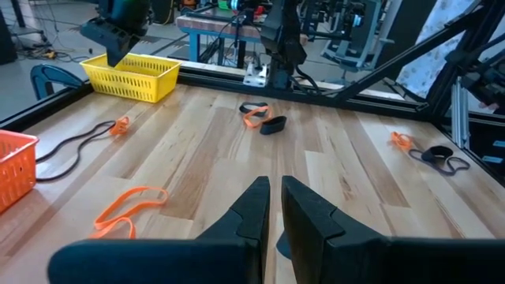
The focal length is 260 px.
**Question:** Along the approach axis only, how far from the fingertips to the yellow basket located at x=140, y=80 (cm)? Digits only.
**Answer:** 36.4

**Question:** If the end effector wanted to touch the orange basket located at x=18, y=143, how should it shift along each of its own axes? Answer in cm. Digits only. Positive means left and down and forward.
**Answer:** 24.8, 3.1, 14.3

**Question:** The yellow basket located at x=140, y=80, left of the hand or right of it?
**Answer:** left

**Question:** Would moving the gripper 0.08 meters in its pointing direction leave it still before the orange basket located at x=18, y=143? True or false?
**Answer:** True

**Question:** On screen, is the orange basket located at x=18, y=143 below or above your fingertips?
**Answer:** Above

